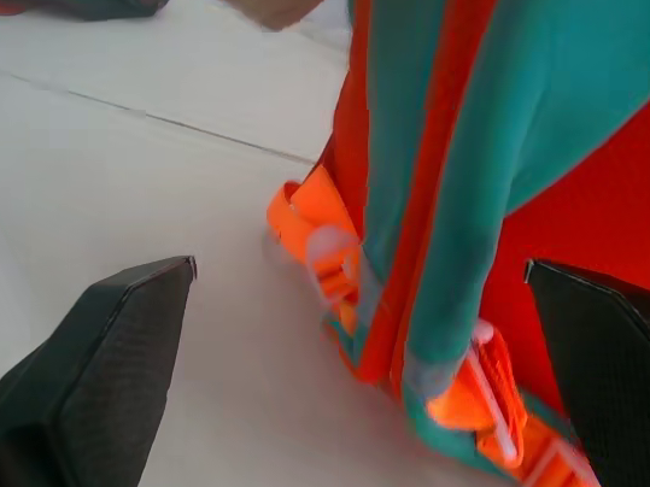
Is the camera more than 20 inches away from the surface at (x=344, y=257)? No.
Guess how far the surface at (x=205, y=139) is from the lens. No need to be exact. 37 centimeters.
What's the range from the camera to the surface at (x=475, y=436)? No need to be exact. 15 centimeters.
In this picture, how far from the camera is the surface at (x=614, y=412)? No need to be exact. 7 centimeters.
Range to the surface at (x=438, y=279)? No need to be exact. 10 centimeters.
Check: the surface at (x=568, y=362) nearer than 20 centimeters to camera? Yes.
